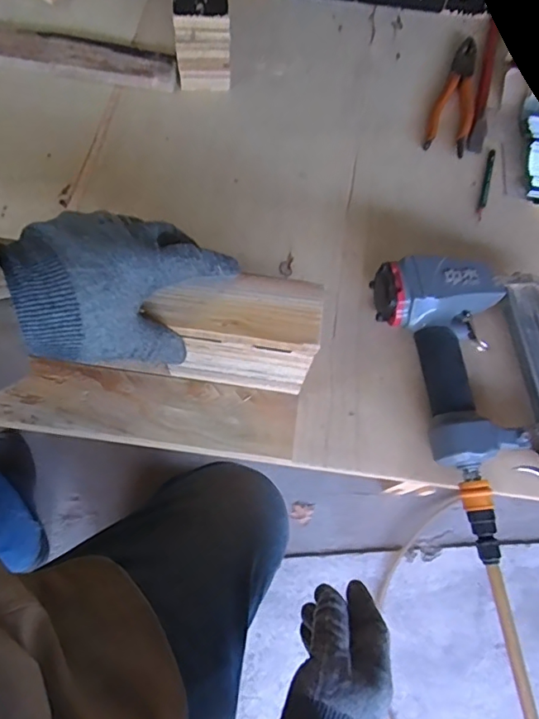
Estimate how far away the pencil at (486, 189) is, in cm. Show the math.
Edge pixels: (493, 149), (478, 220)
True span across the line of sight ≈ 8.4 cm
Apparent span = √((493 - 478)² + (220 - 149)²) = 73 px
Focal length ≈ 510 px
Distance = focal length × true span / apparent span = 510 × 8.4 / 73 = 58.7 cm
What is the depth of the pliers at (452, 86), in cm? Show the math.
Edge pixels: (470, 37), (424, 150)
True span across the line of sight ≈ 15.1 cm
Apparent span = √((470 - 424)² + (150 - 37)²) = 122 px
Distance = focal length × true span / apparent span = 510 × 15.1 / 122 = 63.1 cm
